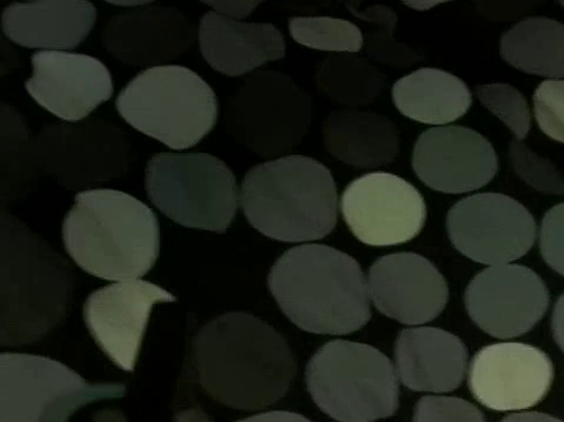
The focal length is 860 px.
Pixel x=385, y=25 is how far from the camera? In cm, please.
53.6 cm
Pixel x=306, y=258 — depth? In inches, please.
17.7 in
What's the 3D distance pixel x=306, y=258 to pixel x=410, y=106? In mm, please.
111 mm
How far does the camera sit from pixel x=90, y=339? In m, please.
0.425 m
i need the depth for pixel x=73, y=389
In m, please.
0.422 m
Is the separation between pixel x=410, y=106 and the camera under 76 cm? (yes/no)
yes
